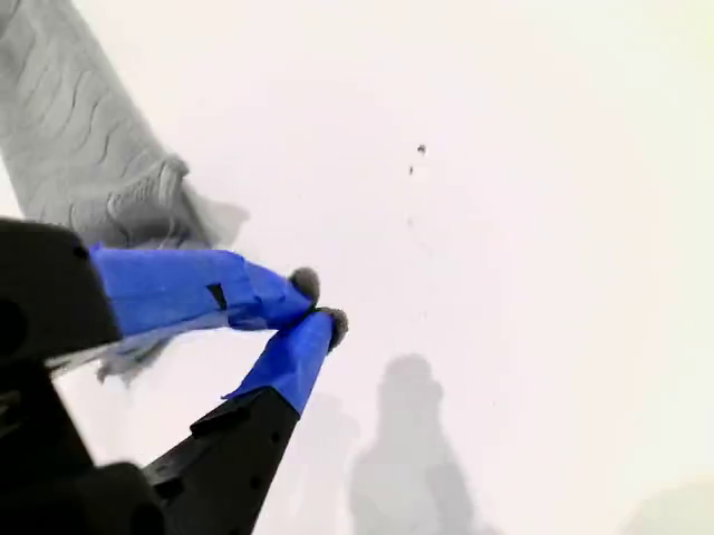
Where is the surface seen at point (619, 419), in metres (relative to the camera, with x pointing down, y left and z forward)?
(0.050, -0.084, 0.165)

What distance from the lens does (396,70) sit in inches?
8.77

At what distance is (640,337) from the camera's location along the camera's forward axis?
165mm

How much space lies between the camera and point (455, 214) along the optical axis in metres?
0.202

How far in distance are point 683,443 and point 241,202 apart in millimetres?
200

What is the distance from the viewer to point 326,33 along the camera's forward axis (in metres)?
0.240

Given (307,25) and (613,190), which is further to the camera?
(307,25)

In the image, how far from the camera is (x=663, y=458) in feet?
0.518

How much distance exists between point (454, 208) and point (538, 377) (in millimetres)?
71

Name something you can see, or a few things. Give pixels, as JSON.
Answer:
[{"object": "towel", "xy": [78, 146]}]

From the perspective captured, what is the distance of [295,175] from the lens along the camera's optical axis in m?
0.236

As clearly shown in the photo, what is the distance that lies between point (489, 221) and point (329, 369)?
0.091 meters

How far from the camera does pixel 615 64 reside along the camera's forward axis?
0.179m

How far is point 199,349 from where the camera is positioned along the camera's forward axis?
0.243 m

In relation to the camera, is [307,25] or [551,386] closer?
[551,386]

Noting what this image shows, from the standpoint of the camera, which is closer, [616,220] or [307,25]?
[616,220]

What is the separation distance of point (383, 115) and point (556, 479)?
0.520 ft

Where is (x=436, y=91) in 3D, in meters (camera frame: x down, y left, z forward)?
(-0.074, -0.032, 0.213)
